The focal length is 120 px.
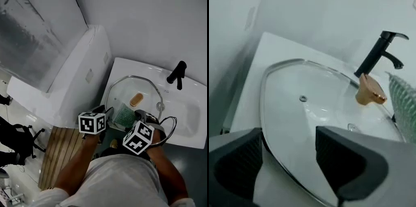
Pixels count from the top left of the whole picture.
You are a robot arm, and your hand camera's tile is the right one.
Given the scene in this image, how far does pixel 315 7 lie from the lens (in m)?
0.311

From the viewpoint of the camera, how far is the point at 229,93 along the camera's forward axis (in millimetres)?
272

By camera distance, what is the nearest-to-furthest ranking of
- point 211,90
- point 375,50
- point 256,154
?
point 256,154, point 211,90, point 375,50

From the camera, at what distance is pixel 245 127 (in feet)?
0.397

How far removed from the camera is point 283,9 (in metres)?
0.291

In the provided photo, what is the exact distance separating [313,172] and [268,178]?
0.056 m

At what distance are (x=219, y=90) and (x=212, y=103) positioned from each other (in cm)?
3.0

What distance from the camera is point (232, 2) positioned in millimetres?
103

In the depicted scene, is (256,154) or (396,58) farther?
(396,58)

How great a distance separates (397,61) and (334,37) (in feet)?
0.732

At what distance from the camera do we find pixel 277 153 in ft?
0.453

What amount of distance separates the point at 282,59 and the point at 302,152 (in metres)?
0.193

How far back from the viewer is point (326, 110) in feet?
0.748

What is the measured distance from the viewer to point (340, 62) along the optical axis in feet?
1.436

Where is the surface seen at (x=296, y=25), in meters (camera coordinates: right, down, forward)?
(-0.045, -0.245, 0.340)

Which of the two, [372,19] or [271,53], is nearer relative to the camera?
[271,53]

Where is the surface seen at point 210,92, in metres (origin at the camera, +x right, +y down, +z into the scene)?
(-0.151, -0.008, 0.148)

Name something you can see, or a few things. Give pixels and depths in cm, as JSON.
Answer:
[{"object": "faucet", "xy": [385, 52], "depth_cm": 35.9}]
